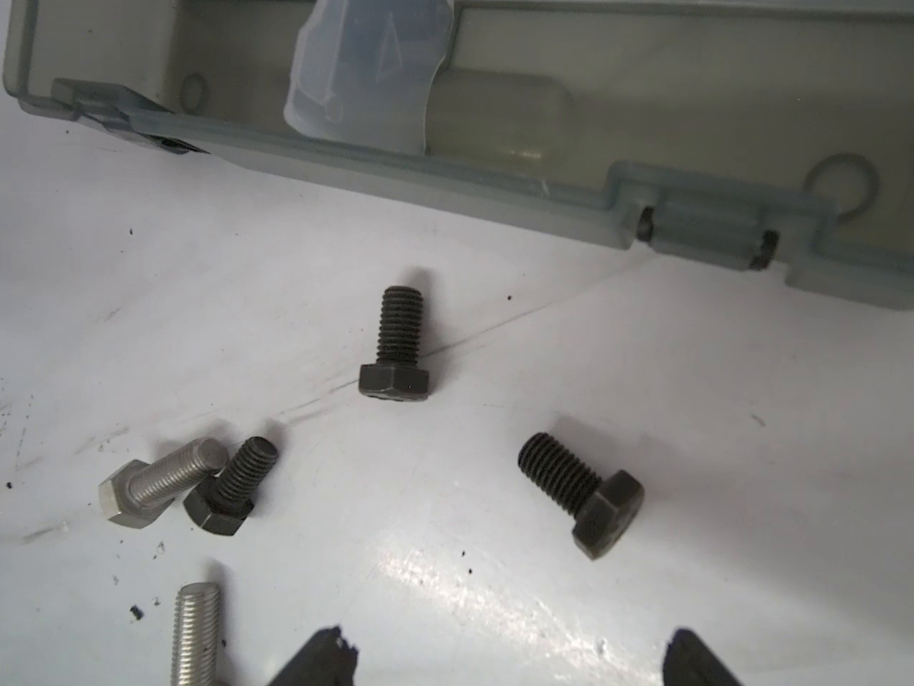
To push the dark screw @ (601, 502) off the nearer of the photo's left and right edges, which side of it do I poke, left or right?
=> Left
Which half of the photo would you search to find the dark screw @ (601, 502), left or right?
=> Right
